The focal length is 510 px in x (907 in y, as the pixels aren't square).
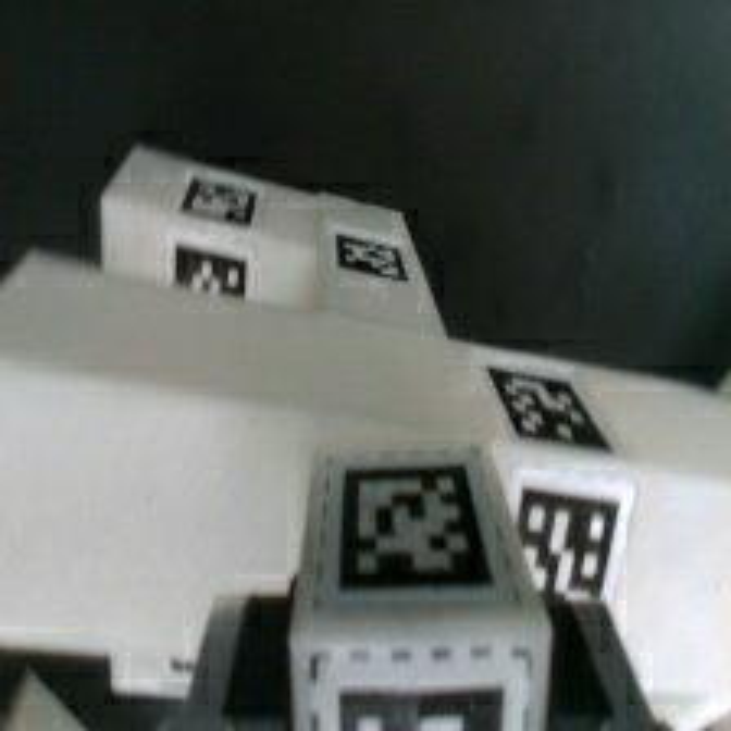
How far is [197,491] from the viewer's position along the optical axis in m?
0.092

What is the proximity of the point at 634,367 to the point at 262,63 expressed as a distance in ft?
0.514

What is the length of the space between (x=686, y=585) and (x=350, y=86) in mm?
126

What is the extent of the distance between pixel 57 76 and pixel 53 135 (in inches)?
0.43

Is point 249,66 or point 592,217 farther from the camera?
point 592,217

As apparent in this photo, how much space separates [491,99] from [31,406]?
14.7 centimetres

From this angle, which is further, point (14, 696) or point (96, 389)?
point (14, 696)

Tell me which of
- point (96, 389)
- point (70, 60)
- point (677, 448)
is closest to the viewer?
point (96, 389)

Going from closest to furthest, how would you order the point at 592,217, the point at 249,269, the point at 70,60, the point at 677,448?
the point at 677,448, the point at 249,269, the point at 70,60, the point at 592,217

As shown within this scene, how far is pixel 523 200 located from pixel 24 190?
172 mm

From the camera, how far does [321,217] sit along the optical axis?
156 mm

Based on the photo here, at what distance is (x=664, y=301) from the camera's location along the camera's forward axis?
0.663ft

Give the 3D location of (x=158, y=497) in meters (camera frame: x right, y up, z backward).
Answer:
(-0.037, -0.014, -0.091)

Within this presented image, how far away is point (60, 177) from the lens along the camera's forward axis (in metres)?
0.172

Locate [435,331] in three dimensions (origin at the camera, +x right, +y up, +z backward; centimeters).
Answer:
(1.6, 0.4, -12.4)

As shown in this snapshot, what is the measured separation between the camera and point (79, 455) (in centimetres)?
8.8

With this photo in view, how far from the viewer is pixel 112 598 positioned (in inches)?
3.71

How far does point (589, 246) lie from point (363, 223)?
90mm

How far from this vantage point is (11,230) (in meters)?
0.174

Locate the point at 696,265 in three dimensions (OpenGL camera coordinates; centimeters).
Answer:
(12.6, 2.0, -20.0)

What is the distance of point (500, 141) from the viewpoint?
183 millimetres

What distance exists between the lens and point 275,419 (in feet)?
0.296

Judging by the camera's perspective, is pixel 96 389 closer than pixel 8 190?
Yes
